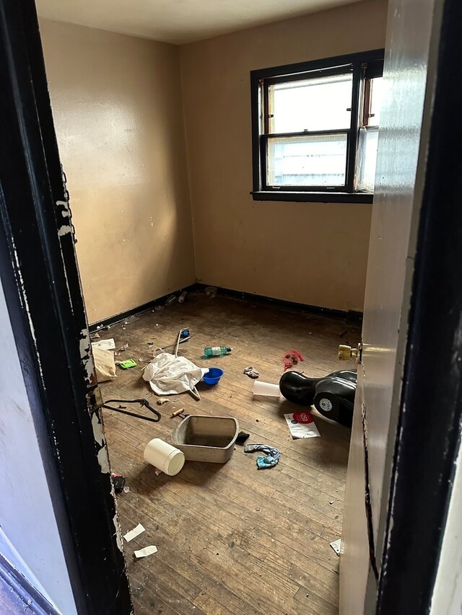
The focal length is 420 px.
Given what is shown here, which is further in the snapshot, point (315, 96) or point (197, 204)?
point (197, 204)

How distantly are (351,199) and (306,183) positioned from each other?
0.47m

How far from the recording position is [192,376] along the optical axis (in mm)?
2861

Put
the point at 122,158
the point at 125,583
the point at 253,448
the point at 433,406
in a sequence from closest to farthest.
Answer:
the point at 433,406, the point at 125,583, the point at 253,448, the point at 122,158

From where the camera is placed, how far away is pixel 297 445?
2.23 metres

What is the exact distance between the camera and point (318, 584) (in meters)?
1.51

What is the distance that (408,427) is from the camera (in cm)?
42

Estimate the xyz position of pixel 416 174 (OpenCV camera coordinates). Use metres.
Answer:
(0.17, -0.12, 0.38)

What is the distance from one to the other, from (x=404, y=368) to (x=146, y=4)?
3316mm

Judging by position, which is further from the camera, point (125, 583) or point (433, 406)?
point (125, 583)

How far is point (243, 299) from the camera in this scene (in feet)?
14.5

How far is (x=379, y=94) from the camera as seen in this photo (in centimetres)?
311

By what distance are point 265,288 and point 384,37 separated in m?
2.25

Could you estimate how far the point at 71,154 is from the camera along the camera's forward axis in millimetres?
3346

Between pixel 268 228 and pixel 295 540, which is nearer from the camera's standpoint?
pixel 295 540

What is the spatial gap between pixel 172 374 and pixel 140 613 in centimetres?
155

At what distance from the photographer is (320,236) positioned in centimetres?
370

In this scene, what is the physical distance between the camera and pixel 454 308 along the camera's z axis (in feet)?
1.21

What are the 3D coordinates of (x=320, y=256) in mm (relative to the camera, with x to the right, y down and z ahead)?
(803, -461, 3766)

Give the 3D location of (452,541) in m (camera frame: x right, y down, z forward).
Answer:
(0.23, 0.25, 0.44)

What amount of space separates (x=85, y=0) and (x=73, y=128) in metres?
0.89

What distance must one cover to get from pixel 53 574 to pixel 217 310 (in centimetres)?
304

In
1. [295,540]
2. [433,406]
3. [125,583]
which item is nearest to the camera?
[433,406]
